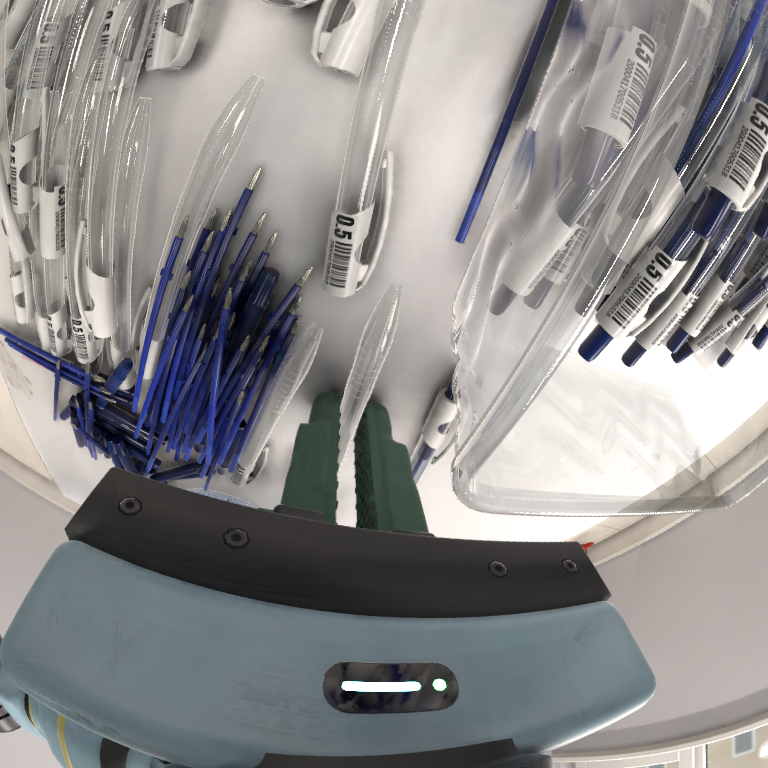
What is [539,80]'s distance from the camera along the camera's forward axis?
6.4 cm

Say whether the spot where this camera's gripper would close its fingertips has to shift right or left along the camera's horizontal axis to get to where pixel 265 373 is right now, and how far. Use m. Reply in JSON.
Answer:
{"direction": "left", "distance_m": 0.034}

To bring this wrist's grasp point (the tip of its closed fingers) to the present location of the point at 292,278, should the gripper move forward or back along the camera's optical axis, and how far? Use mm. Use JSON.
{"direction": "back", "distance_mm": 39}

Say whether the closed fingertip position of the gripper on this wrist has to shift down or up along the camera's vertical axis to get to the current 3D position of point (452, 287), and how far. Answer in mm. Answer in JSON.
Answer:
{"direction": "up", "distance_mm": 47}

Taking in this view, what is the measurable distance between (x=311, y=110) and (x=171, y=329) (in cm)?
9.3

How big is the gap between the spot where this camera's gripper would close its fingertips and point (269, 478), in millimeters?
87

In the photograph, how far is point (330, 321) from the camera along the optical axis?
12.4 centimetres

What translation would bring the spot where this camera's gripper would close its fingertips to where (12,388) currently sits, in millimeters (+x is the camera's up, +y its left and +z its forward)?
(11, 266, 6)

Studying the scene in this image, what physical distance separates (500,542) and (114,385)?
0.161 metres

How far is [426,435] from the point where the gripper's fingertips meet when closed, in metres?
0.036

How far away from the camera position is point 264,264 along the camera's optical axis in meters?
0.106

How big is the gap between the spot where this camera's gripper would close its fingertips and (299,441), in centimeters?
4.6

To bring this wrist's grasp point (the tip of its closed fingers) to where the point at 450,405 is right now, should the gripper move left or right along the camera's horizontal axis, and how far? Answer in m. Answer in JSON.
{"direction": "right", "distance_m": 0.042}

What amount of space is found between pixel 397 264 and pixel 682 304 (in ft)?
0.320

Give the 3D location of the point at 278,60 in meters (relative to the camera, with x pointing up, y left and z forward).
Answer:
(0.087, 0.028, 0.062)

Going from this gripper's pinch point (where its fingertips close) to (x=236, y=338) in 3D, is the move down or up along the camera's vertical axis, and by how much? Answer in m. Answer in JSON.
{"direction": "up", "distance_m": 0.031}

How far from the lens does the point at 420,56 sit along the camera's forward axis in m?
0.063

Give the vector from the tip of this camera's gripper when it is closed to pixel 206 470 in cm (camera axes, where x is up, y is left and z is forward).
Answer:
(-3.6, 8.8, 3.2)

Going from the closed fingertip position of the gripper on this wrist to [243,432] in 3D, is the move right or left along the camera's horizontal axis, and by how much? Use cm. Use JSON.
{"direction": "left", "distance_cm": 5.3}

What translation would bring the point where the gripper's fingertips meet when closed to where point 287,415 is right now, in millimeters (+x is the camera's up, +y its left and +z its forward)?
(0, 30, 9)
